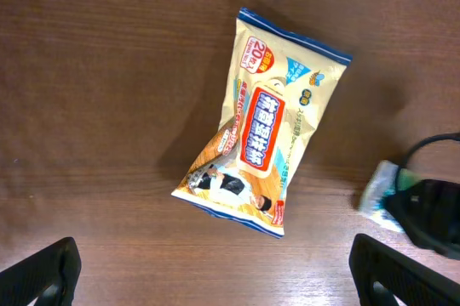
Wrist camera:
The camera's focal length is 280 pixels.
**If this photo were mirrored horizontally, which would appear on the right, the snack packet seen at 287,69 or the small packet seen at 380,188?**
the snack packet

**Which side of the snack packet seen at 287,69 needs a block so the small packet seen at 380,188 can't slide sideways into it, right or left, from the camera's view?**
right

